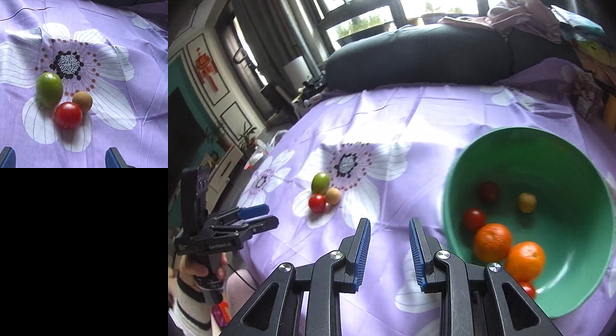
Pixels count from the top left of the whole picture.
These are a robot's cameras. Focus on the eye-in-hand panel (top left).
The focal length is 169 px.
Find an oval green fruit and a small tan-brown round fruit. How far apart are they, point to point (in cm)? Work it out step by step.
Oval green fruit: at (49, 89), depth ~ 19.4 cm
Small tan-brown round fruit: at (82, 101), depth ~ 20.4 cm
Gap in the image plane ~ 4.2 cm
Depth gap = 20.4 - 19.4 = 1.0 cm
Distance = sqrt(gap in the image plane**2 + depth gap**2) = sqrt(4.2**2 + 1.0**2) = 4.3 cm
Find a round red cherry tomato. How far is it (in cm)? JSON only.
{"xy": [68, 114], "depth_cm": 18.3}
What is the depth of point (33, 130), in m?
0.172
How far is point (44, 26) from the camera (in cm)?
27.2
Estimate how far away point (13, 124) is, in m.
0.158
